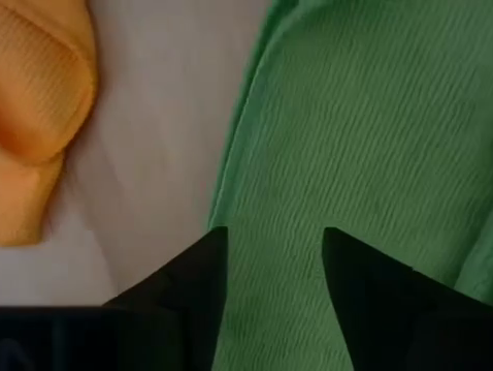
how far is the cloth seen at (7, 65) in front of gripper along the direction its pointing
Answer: 34 mm
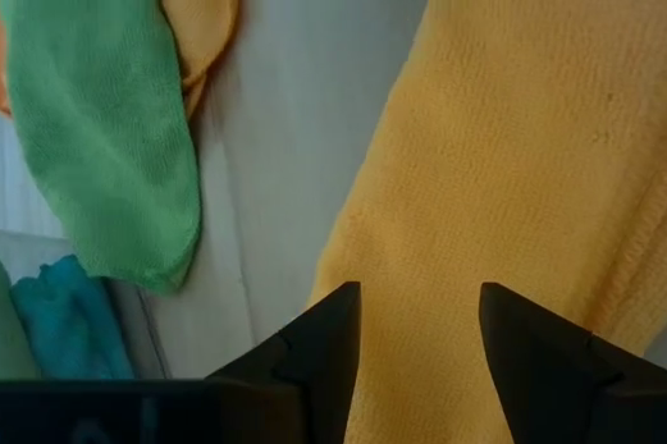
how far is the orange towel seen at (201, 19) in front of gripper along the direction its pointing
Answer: 137 mm
